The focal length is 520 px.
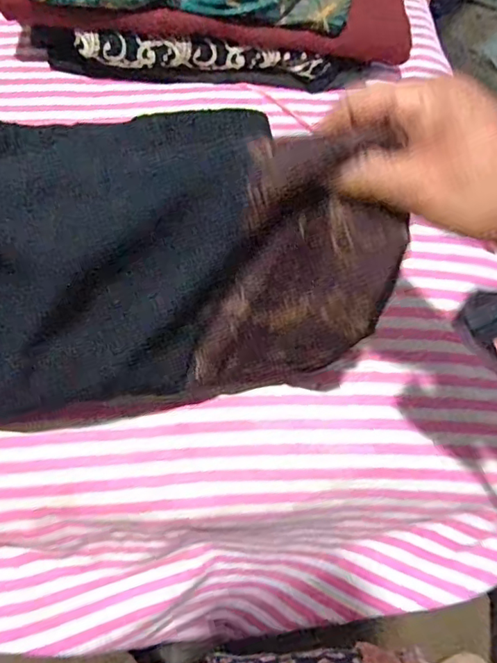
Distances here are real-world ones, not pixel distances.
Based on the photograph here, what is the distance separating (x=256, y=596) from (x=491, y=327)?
0.35 meters

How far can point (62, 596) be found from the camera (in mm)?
415

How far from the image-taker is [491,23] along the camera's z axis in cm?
199.5

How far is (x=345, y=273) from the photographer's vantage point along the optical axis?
311 millimetres

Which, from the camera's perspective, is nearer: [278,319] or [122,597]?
[278,319]

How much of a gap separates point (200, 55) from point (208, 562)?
19.40 inches

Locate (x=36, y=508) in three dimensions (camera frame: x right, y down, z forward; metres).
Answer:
(-0.154, 0.129, 0.358)

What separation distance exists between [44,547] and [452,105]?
396 mm

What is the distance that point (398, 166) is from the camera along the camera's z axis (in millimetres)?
274

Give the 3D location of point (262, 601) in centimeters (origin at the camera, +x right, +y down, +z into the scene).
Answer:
(1.0, 25.9, 50.0)

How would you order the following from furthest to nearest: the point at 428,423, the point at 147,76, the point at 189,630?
the point at 147,76
the point at 189,630
the point at 428,423

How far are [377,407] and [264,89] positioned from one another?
341 mm

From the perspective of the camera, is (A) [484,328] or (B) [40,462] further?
(B) [40,462]

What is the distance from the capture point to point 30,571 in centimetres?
39.9

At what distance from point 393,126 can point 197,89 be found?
0.34 meters

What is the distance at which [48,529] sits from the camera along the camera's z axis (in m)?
0.37

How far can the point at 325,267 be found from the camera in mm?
311

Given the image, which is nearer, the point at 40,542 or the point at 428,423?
the point at 40,542

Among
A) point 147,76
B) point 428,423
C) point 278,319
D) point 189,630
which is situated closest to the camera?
point 278,319

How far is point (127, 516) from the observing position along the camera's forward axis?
38.5 centimetres

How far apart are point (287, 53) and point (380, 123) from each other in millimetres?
323

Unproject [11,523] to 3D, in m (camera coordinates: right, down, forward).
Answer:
(-0.173, 0.140, 0.356)

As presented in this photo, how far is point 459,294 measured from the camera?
45.8 centimetres
